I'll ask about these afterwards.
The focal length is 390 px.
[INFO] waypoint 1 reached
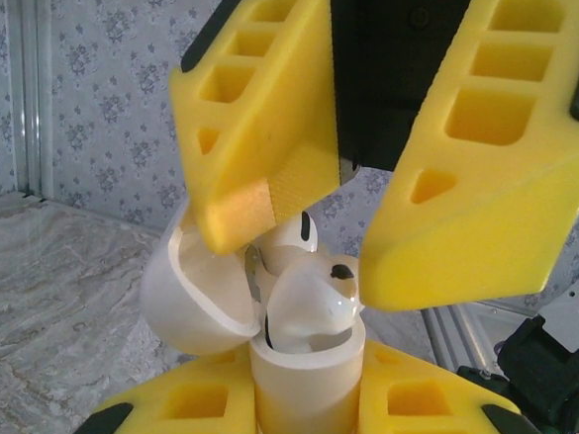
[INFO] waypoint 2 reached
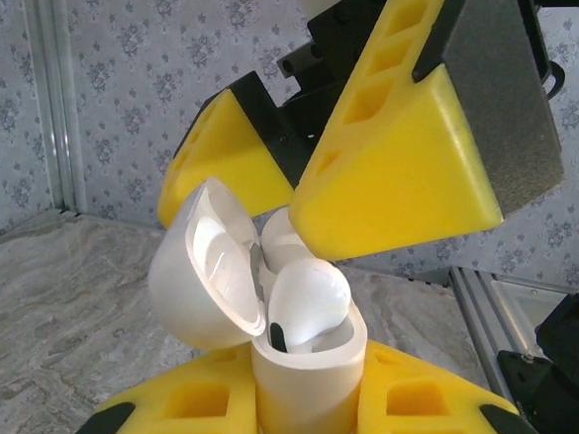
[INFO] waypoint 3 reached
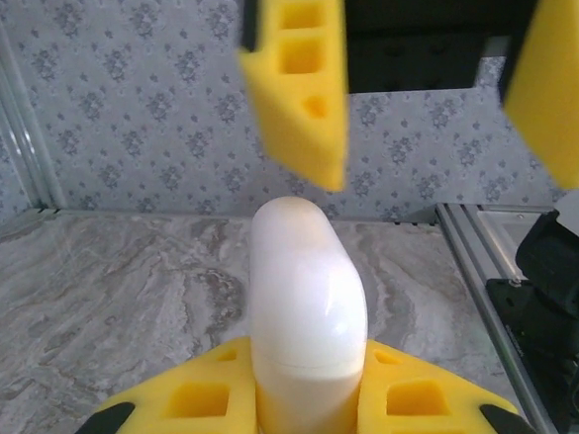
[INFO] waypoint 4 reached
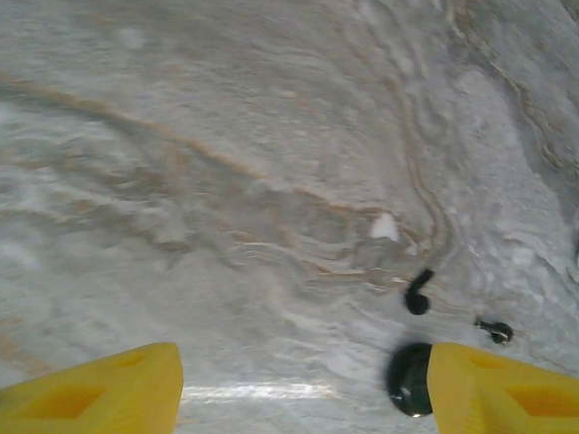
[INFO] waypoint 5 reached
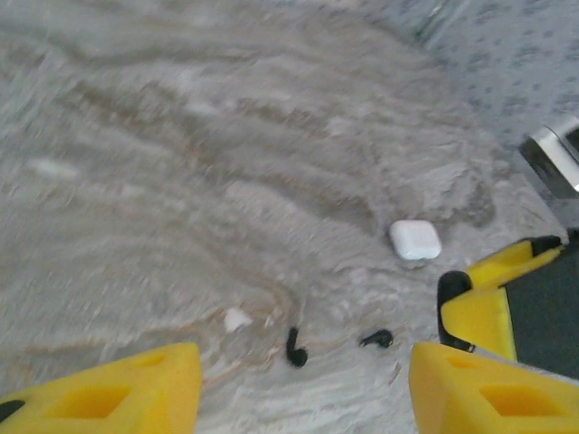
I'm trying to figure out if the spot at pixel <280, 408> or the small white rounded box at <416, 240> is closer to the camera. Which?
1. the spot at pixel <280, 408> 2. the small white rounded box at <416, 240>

1

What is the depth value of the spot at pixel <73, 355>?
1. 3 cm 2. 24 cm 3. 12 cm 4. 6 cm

2

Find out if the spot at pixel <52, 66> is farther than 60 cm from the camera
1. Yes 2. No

2

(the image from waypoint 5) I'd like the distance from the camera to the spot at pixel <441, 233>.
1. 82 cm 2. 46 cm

2

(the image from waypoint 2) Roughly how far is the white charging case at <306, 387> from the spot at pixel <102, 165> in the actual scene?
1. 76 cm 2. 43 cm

1

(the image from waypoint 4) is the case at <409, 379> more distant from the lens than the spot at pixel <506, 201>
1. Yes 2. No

2

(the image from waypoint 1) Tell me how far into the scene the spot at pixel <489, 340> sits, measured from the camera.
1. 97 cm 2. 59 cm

2

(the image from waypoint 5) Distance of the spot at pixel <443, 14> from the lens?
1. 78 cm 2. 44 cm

1

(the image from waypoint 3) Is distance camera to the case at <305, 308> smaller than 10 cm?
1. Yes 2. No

1

